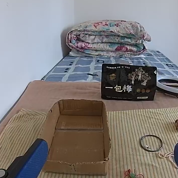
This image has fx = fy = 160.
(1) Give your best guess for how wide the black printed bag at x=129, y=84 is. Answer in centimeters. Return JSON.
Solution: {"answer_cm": 15.2}
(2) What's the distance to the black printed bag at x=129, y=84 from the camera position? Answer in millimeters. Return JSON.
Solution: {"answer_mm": 651}
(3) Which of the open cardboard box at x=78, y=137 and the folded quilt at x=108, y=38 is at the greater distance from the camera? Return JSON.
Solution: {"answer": "folded quilt"}
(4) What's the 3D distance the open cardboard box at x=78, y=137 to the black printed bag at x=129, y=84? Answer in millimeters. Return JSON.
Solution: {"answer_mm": 318}
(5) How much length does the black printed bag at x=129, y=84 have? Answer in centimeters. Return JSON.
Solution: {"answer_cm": 23.9}
